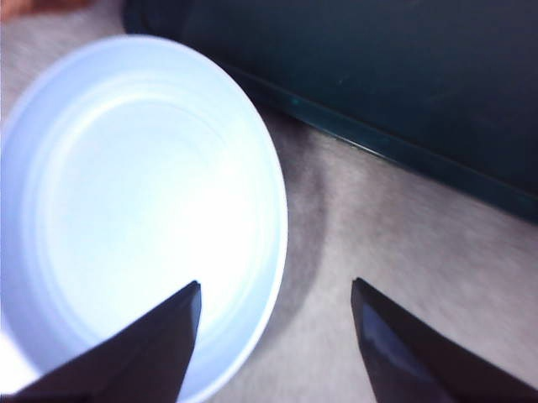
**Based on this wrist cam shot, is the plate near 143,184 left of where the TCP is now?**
Yes.

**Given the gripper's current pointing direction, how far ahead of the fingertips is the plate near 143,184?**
Roughly 10.9 cm.

